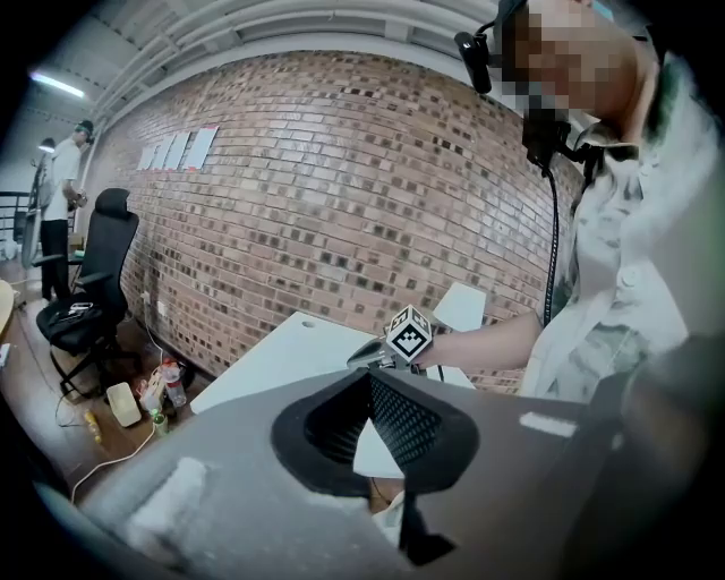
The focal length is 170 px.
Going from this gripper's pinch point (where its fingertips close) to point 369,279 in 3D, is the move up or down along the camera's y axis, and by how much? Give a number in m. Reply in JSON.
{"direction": "up", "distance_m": 0.085}

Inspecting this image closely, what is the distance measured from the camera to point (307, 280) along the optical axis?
745mm

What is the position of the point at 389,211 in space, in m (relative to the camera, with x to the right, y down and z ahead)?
(0.111, -0.325, 0.699)

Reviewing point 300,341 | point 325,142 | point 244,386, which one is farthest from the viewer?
point 325,142

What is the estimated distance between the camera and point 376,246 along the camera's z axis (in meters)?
0.722

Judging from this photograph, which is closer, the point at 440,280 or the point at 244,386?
the point at 244,386

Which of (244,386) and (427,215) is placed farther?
(427,215)

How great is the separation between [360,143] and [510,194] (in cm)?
80.7

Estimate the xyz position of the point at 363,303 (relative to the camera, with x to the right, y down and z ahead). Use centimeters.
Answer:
(-0.2, 7.5, 76.1)

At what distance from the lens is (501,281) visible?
74.5 cm

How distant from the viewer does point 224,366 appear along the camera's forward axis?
2.715 ft

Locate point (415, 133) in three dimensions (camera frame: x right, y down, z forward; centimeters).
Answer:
(24.7, -73.3, 63.4)

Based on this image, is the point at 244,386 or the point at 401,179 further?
the point at 401,179

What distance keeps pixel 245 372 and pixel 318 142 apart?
0.934 m

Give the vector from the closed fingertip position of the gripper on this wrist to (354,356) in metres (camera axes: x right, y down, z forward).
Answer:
(-0.030, 0.110, 0.272)

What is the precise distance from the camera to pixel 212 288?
0.754 meters

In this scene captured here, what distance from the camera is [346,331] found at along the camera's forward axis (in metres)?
0.737

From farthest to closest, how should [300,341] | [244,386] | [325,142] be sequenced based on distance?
[325,142]
[300,341]
[244,386]

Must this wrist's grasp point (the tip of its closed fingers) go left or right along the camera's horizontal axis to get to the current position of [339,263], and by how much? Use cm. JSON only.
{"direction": "left", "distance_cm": 11.3}

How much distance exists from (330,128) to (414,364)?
99.6 cm

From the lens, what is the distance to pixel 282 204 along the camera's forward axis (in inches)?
27.22

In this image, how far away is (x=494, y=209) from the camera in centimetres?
68.8

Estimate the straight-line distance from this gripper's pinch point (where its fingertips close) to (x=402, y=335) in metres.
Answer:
0.215

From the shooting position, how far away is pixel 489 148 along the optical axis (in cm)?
63.4

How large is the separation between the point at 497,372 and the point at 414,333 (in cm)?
100.8

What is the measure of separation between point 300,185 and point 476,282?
37.10 inches

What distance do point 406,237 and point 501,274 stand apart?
545mm
